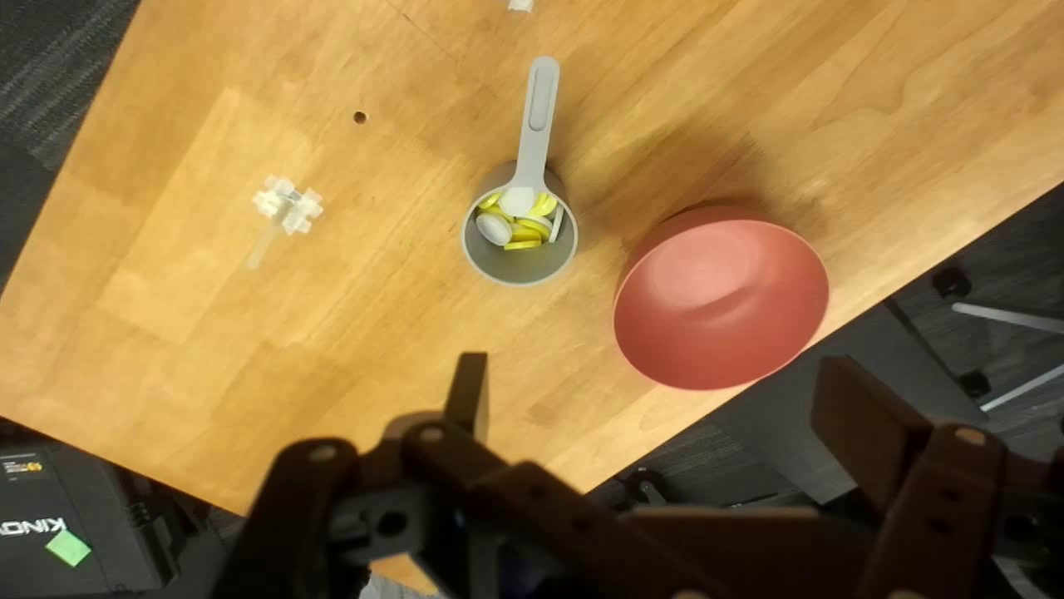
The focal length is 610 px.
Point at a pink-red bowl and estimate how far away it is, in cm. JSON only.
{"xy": [721, 289], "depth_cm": 54.1}
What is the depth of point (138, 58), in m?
0.43
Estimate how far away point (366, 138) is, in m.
0.46
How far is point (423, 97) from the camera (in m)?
0.45
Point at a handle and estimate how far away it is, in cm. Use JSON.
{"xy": [544, 71], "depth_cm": 38.1}
